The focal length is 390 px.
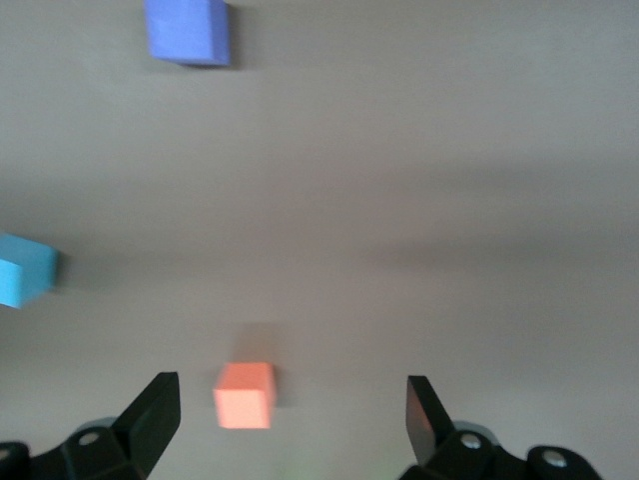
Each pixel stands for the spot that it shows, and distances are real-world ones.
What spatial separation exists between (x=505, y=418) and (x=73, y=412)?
661 mm

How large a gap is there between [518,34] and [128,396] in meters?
0.699

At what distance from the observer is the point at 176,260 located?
50.4 cm

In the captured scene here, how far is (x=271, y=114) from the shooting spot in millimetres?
439

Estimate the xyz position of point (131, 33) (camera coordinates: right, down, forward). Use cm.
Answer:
(-20.7, -22.6, 41.5)

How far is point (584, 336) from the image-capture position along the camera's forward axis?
52.0 cm

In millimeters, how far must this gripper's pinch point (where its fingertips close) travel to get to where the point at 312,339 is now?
381

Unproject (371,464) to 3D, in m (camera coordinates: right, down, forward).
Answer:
(0.079, 0.355, 0.611)

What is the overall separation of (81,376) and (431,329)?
0.518 metres

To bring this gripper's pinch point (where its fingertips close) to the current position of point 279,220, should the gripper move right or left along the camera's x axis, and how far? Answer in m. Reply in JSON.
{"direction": "left", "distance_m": 0.042}

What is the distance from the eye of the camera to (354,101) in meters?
0.431

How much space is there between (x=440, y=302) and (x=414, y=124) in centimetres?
23.1

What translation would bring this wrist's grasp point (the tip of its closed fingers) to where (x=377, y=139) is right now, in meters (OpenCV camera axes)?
(0.075, -0.177, 0.281)

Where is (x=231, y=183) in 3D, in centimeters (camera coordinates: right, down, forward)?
(-11.0, -7.0, 46.7)

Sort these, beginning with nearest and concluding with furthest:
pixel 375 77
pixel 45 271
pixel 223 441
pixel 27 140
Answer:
pixel 375 77 < pixel 27 140 < pixel 45 271 < pixel 223 441

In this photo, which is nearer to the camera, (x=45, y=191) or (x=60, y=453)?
(x=60, y=453)

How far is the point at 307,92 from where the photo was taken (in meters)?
0.430

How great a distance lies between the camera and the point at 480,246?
48.3 cm

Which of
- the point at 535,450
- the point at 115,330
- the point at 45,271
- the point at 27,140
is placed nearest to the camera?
the point at 535,450

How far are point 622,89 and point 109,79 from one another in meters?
0.568

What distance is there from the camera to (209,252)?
1.635ft

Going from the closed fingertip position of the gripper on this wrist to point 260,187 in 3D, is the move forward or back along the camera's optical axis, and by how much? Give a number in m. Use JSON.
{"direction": "forward", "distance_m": 0.304}

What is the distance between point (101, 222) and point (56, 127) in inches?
4.76

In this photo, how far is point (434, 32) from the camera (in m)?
0.405

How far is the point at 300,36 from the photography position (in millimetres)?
411

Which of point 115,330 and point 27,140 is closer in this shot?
point 27,140

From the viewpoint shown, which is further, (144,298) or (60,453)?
(144,298)
